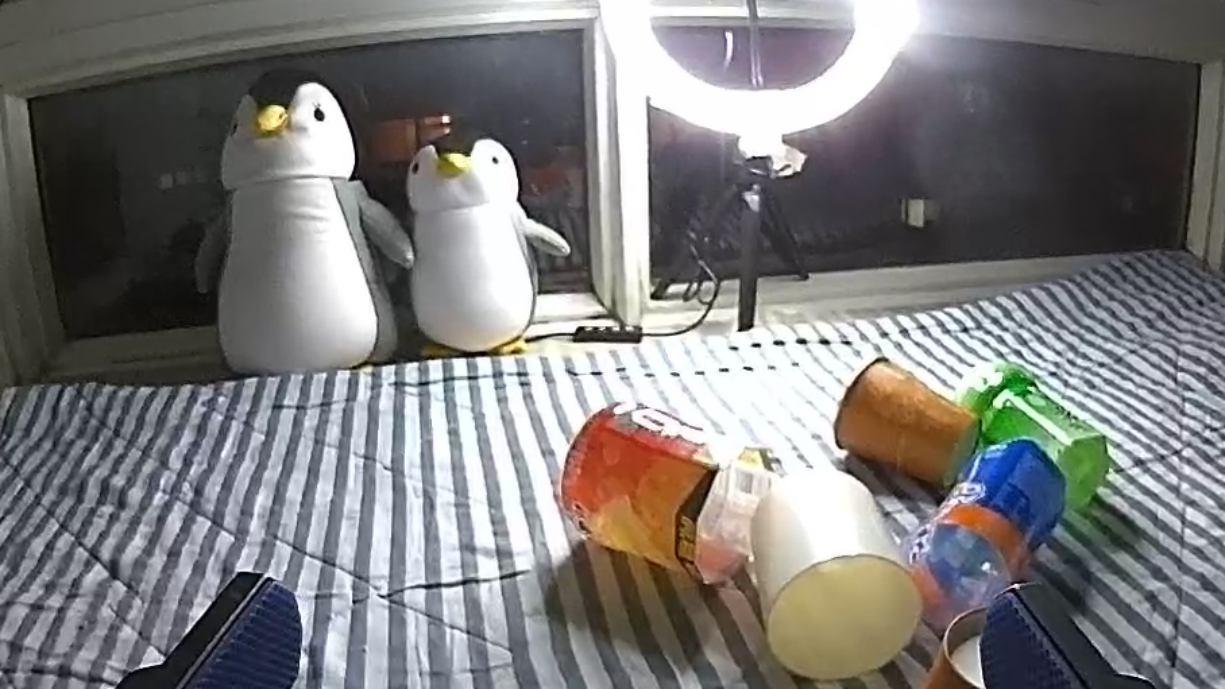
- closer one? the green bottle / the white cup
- The white cup
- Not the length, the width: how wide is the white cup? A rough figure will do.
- 7 cm
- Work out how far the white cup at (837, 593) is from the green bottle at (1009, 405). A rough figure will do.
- 24 cm
